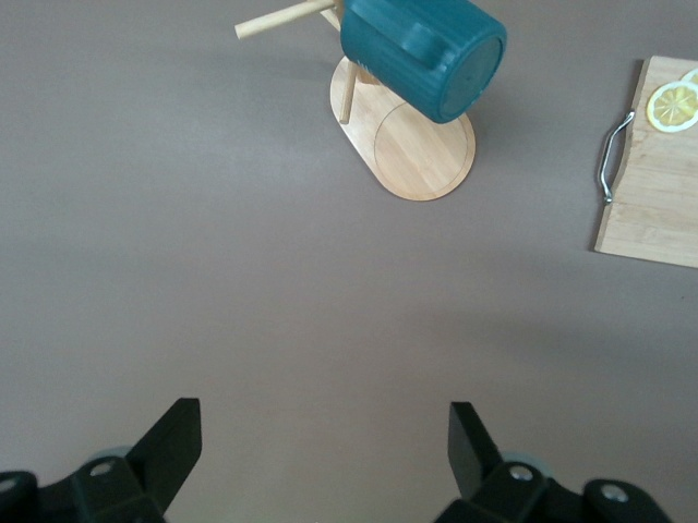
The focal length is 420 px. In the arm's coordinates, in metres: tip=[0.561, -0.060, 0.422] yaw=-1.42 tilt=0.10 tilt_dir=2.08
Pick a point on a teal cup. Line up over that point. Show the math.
Teal cup: pixel (434, 51)
Spot straight below the gripper: (374, 272)
Error right in the image ≈ 0.053 m
Error up in the image ≈ 0.185 m
Image right, in the arm's axes = (cos(yaw), sin(yaw)) = (cos(-1.42), sin(-1.42)) = (0.150, -0.989)
Image up, in the arm's axes = (-sin(yaw), cos(yaw)) = (0.989, 0.150)
Move = error right × image right + error up × image up = 0.053 × (0.150, -0.989) + 0.185 × (0.989, 0.150) = (0.191, -0.025) m
Target = tip + move = (0.561, -0.060) + (0.191, -0.025) = (0.752, -0.085) m
Length of the move = √(0.191² + (-0.025)²) = 0.193 m
Already lined up (within 0.02 m)? 0.193 ≥ 0.02, so no
